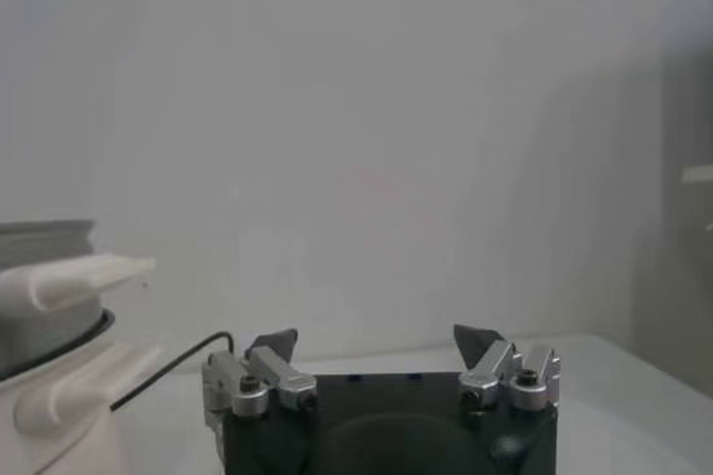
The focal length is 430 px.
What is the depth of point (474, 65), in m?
0.554
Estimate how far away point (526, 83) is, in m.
0.558
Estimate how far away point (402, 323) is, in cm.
59.5
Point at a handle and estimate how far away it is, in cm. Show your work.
Pixel: (34, 289)
Edge pixels: (69, 259), (76, 304)
Size in pixels = √((76 - 69)² + (304 - 259)²) = 46 px
Physical size ≈ 2.4 cm
Depth = focal length × physical size / size in pixels = 430 × 2.4 / 46 = 22.4 cm
